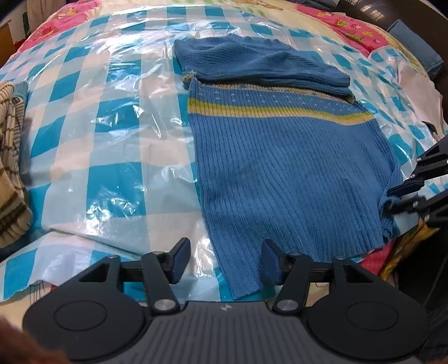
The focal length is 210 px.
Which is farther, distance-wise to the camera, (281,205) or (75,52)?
(75,52)

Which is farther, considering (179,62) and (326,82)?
(326,82)

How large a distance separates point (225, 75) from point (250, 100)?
0.06 metres

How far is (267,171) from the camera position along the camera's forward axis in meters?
0.22

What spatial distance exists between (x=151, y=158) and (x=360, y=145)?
29.6cm

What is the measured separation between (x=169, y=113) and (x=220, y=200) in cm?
13.2

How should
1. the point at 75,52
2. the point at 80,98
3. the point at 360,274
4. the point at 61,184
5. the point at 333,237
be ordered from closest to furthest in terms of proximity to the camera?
the point at 360,274, the point at 61,184, the point at 333,237, the point at 80,98, the point at 75,52

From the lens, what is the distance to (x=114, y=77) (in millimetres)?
246

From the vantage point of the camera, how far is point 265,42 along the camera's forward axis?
0.35m

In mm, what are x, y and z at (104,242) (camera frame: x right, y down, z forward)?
(-102, 38, 148)

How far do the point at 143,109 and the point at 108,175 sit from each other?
10.4cm

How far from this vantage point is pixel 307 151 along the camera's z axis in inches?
9.29

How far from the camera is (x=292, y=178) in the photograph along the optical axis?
210 mm

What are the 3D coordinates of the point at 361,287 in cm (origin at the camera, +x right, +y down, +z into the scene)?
(5.1, 3.5, 6.2)

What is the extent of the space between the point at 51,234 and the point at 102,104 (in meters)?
0.18

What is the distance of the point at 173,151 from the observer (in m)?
0.21

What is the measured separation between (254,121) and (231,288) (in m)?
0.20

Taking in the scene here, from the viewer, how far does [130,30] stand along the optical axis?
1.060ft

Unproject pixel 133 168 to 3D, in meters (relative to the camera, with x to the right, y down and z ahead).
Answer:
(-0.091, -0.026, 0.189)

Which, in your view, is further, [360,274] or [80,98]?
[80,98]

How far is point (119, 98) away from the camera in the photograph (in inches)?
8.97

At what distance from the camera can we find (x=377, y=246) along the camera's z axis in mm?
199

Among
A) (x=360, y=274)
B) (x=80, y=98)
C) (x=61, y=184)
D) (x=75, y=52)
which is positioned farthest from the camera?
(x=75, y=52)
